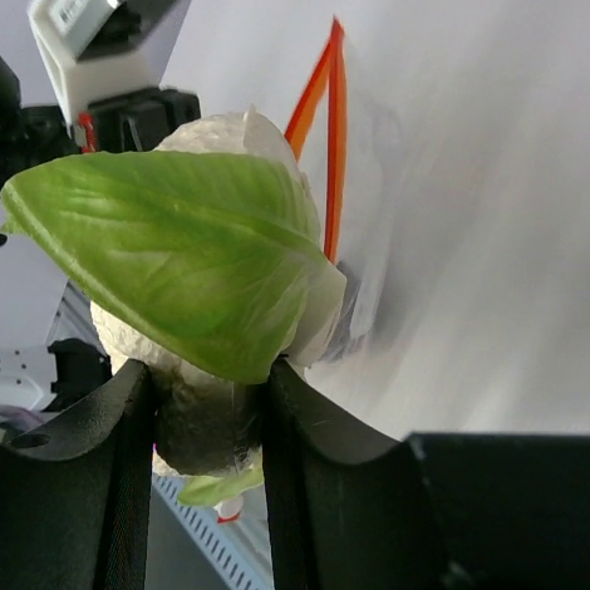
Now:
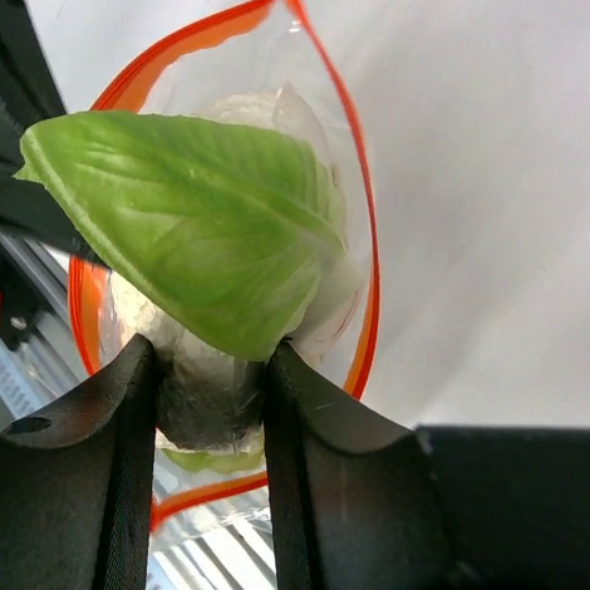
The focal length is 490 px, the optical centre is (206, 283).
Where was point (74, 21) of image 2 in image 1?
hidden
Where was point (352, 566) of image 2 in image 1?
on the gripper
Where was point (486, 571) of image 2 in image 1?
on the gripper
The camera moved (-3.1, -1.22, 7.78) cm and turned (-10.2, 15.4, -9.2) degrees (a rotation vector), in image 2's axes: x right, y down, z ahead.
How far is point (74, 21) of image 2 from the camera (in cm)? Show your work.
In image 1: hidden, so can't triangulate
Estimated depth ≈ 53.7 cm
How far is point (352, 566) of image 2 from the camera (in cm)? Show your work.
In image 1: it moves with the camera, so can't triangulate
Estimated depth ≈ 5.3 cm
